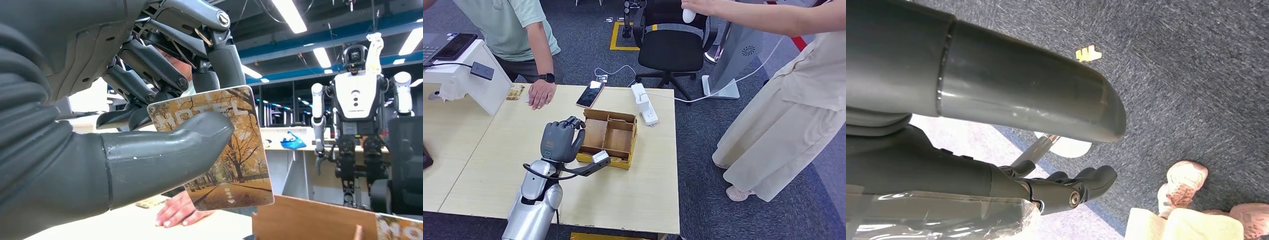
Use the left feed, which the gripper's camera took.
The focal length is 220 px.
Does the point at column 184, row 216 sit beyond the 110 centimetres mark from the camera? No.
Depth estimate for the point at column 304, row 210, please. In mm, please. 172 millimetres.
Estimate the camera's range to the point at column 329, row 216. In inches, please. 6.4 inches.
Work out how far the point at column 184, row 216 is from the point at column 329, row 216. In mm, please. 352 millimetres.
